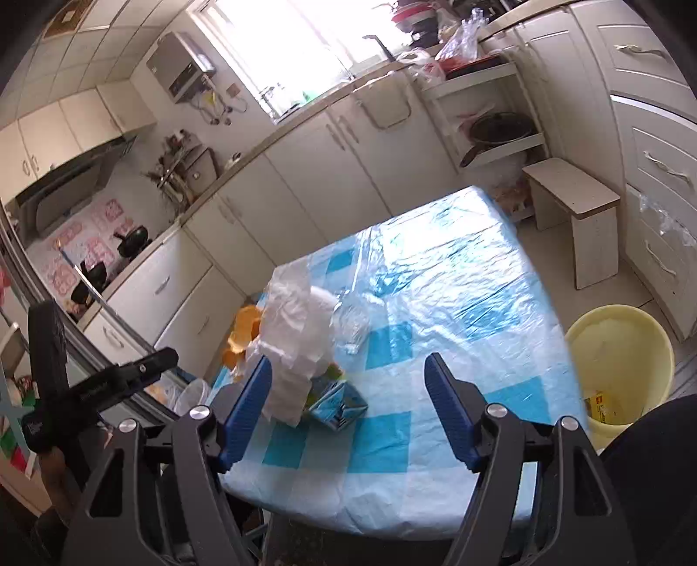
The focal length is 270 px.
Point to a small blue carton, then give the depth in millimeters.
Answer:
[336,401], 217 millimeters

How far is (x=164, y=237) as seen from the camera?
124.3cm

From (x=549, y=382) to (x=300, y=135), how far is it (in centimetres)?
119.4

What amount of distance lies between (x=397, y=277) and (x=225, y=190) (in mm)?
1222

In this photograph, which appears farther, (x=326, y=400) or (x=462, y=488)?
(x=326, y=400)

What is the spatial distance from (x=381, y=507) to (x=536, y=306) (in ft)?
0.69

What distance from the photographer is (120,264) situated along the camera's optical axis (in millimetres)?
1314

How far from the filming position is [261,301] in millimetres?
558

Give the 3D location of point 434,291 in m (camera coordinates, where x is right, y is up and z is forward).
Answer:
(0.100, 0.001, 0.299)

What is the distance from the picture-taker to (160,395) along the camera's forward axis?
2.819 feet

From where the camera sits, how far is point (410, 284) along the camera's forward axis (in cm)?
33.2

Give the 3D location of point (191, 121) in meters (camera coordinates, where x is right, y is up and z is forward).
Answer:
(-1.123, 1.222, 1.379)

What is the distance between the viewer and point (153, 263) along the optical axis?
1.15m

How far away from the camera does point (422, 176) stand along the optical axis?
104.7cm

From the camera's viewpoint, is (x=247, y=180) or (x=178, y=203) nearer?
(x=247, y=180)

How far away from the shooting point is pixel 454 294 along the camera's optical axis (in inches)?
10.86

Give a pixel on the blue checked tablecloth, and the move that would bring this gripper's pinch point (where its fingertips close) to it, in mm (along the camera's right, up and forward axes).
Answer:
(436, 305), offset (94, 22, 151)

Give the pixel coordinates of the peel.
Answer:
(244,335)

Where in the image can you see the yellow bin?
(619, 370)

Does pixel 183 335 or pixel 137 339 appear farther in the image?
pixel 183 335

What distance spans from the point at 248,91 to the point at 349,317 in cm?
173.5
